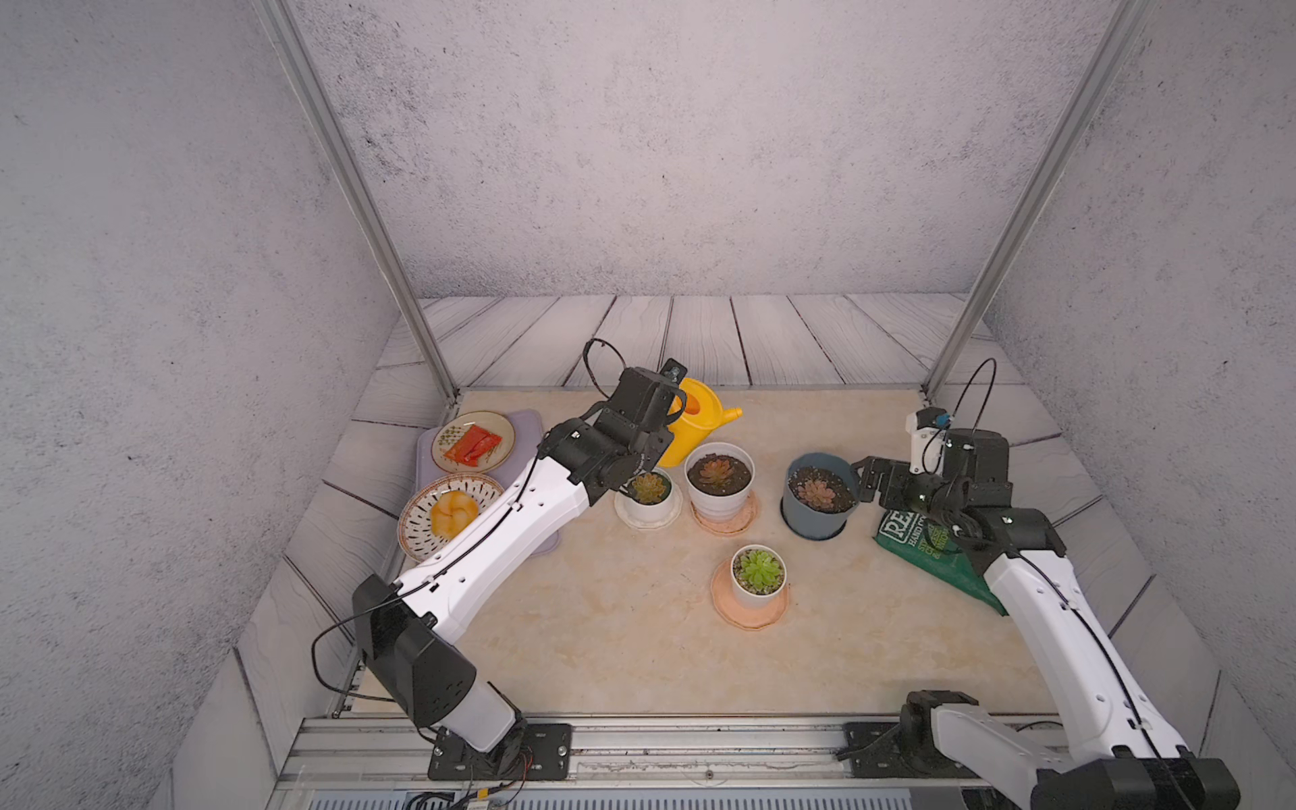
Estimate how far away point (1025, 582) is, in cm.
48.4
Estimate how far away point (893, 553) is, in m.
0.947
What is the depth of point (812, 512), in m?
0.875
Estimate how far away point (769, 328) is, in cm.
114.3
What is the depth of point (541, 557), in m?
0.947
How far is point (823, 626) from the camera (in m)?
0.869
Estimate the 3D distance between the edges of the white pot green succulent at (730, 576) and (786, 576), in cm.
9.3
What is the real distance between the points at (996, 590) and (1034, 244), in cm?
72.9
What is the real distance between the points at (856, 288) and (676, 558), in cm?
66.5
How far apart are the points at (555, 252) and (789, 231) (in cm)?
45.7
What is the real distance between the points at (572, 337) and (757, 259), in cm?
44.2
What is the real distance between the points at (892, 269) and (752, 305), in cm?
28.4
